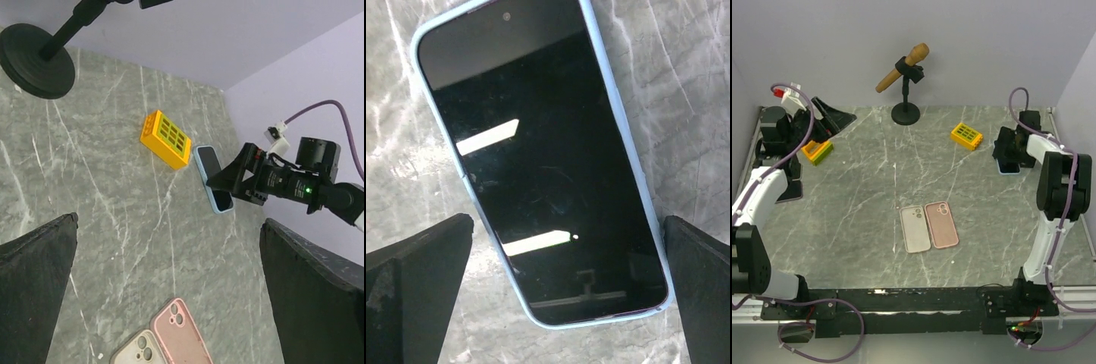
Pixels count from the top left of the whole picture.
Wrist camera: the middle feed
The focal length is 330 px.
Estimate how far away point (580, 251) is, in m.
0.150
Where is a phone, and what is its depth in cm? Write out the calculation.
Pixel: (539, 167)
Opposite edges: (466, 187), (630, 136)
Apparent span = √((630 - 466)² + (187 - 136)²) = 172 px
Physical span ≈ 7.5 cm
Distance from the camera = focal length × physical span / apparent span = 330 × 7.5 / 172 = 14.4 cm
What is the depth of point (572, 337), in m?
0.181
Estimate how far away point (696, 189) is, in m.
0.146
